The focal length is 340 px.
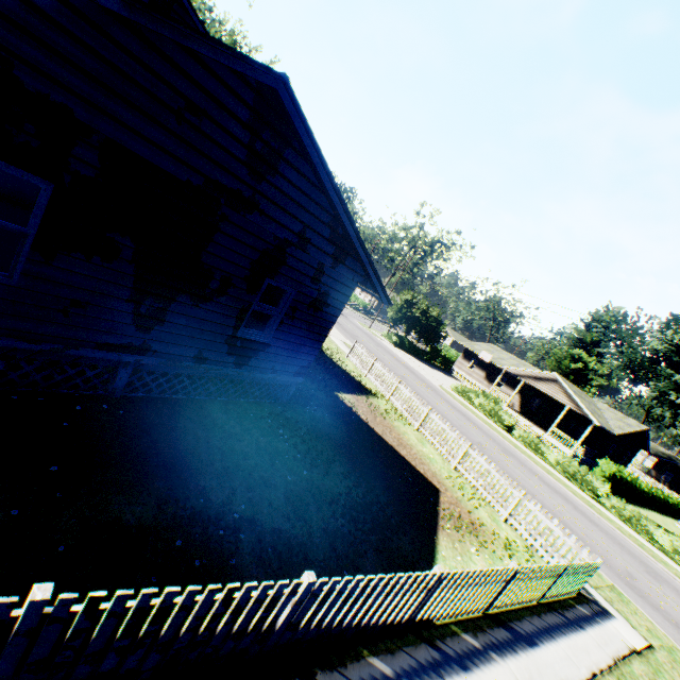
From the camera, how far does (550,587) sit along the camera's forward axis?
27.2ft

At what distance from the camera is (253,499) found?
640 cm

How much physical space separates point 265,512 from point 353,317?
1672 inches

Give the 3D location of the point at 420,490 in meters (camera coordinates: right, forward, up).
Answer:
(2.47, 10.46, -4.63)

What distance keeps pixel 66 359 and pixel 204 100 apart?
5.01 meters

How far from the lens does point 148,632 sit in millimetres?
3123

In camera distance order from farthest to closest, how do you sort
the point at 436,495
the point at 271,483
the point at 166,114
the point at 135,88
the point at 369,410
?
the point at 369,410 → the point at 436,495 → the point at 271,483 → the point at 166,114 → the point at 135,88

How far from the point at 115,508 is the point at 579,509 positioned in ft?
73.8

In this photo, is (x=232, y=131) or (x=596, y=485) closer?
(x=232, y=131)

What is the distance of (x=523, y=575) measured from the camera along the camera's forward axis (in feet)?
23.0

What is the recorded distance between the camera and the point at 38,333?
550cm

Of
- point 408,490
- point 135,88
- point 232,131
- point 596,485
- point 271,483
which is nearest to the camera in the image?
point 135,88

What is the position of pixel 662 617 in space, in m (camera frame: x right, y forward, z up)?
(10.88, 11.47, -9.37)

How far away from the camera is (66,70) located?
428 cm

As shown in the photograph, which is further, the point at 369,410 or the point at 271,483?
the point at 369,410

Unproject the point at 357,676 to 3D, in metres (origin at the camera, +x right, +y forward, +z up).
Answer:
(0.23, 4.43, -4.39)

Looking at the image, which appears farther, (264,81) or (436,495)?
(436,495)

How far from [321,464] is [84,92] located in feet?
27.2

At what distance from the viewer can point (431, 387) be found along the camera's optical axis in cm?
2933

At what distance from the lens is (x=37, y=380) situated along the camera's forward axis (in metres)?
5.93

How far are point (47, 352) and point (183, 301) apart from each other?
7.67ft

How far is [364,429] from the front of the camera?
12.4 m

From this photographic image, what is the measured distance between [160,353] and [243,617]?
5166 millimetres
